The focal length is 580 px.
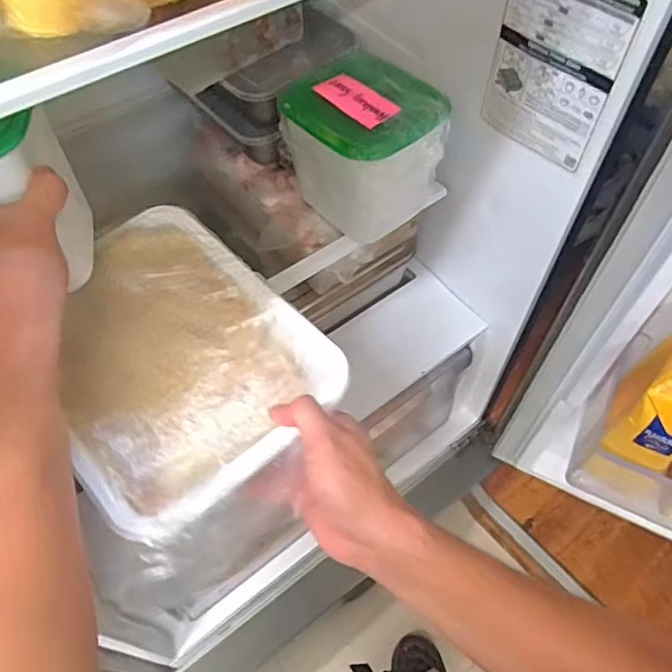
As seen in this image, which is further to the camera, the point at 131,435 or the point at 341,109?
the point at 341,109

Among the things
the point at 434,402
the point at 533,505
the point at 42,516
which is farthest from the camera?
the point at 533,505

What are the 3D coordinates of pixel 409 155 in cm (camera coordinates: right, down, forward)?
(6.2, -15.2, 49.2)

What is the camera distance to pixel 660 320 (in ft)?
1.766

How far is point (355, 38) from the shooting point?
59.6cm

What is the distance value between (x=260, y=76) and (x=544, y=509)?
45.19 inches

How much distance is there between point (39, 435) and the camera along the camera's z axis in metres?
0.303

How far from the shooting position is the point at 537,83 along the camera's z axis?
0.464 m

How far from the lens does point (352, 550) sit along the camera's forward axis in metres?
0.376

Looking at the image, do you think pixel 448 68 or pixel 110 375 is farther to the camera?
pixel 448 68

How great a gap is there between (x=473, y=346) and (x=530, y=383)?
80 mm

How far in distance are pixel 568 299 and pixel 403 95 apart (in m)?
0.251

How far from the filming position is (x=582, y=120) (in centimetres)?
45.4

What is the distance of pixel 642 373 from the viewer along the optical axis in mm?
499

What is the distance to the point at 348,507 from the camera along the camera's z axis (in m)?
0.364

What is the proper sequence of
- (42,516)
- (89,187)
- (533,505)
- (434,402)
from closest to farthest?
1. (42,516)
2. (89,187)
3. (434,402)
4. (533,505)

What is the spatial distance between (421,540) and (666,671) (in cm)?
15.4

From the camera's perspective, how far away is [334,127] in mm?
489

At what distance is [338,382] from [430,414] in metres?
0.437

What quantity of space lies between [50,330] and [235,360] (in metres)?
0.154

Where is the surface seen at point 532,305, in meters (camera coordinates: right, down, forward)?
(0.212, -0.033, 0.629)

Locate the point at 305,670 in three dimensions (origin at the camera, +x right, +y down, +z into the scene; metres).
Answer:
(-0.066, 0.720, 1.257)

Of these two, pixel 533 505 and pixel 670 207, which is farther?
pixel 533 505
